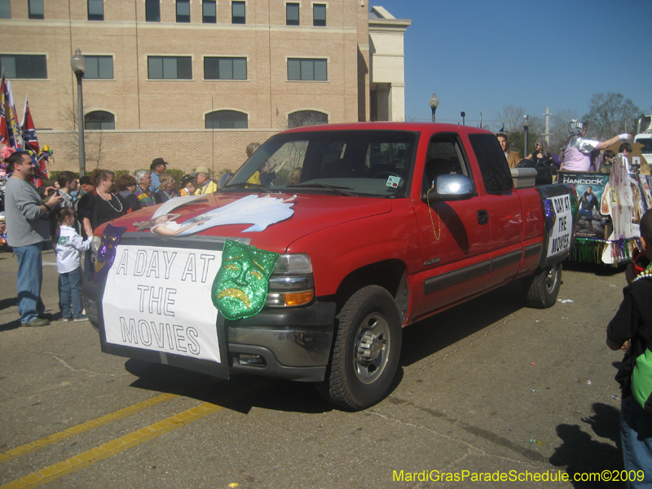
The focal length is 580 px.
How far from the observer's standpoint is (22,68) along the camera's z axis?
38.4 metres

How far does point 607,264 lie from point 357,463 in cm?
732

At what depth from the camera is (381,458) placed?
11.1 feet

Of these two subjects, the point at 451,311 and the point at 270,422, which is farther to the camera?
the point at 451,311

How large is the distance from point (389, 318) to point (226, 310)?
1269mm

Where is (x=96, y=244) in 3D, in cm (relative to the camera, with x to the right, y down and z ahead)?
(-169, 0, 430)

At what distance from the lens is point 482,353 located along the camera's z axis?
5.32 m

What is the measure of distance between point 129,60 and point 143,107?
10.2 feet

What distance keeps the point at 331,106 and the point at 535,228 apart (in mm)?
35857

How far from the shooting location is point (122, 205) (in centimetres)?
707

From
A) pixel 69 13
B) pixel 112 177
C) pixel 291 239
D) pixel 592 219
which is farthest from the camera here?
pixel 69 13

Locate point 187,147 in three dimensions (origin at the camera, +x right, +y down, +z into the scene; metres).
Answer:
(-9.13, -6.38, 38.50)

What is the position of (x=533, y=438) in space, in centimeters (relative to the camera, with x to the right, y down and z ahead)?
(130, 122, 365)

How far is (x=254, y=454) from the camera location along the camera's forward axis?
134 inches

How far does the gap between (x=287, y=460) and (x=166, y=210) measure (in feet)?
6.63

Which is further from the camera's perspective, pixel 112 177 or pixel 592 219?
pixel 592 219

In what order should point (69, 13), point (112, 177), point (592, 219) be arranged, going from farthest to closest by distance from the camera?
point (69, 13) > point (592, 219) > point (112, 177)

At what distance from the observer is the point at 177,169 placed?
37.7 metres

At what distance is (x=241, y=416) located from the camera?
395 cm

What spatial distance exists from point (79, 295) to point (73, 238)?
0.67 meters

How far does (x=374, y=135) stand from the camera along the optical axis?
4.99 meters

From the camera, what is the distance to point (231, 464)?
3.30m

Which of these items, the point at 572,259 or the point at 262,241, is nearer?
the point at 262,241
